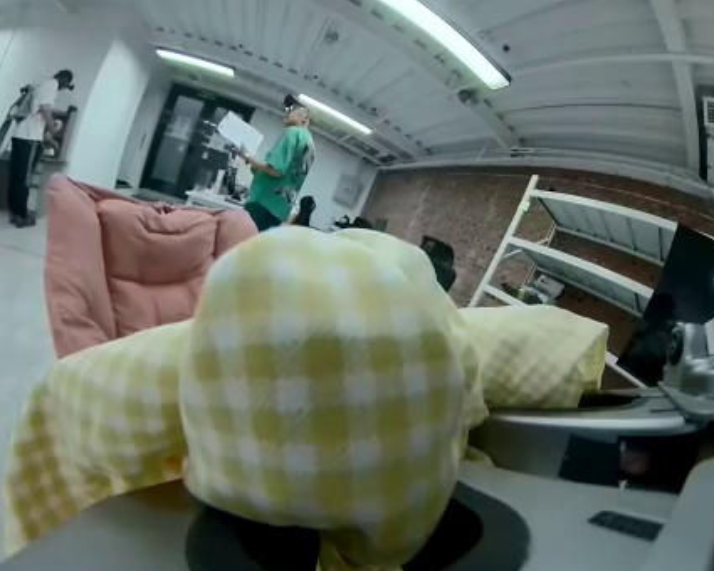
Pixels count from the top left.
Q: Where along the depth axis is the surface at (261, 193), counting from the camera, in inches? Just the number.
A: 67.2
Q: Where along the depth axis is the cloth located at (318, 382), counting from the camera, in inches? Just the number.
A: 2.1
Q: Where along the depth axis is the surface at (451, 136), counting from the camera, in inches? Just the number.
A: 139.0
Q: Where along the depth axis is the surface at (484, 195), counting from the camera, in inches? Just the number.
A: 115.8
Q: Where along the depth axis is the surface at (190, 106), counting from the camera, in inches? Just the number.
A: 156.0
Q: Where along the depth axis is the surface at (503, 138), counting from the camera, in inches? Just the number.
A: 101.1
